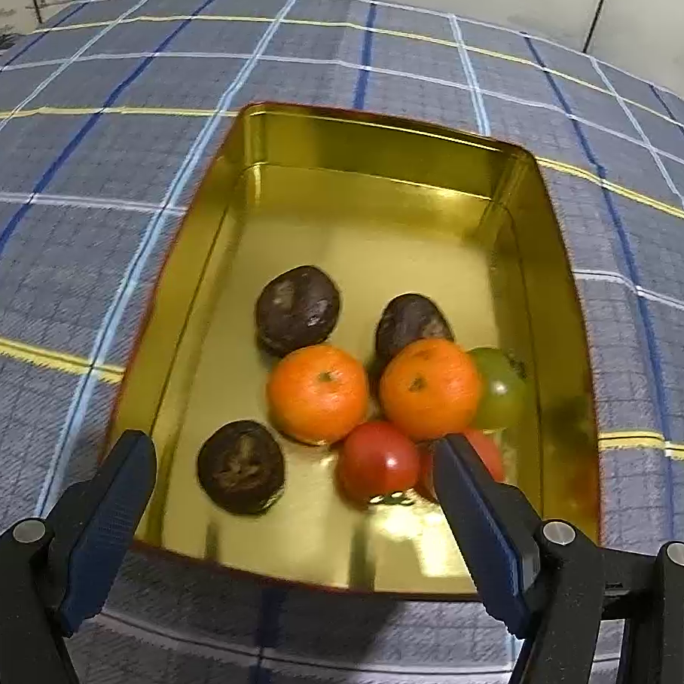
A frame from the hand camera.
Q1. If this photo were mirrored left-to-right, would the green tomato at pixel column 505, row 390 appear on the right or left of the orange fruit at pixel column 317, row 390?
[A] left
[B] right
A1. [A]

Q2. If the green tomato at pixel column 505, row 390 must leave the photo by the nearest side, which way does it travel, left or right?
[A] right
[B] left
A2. [A]

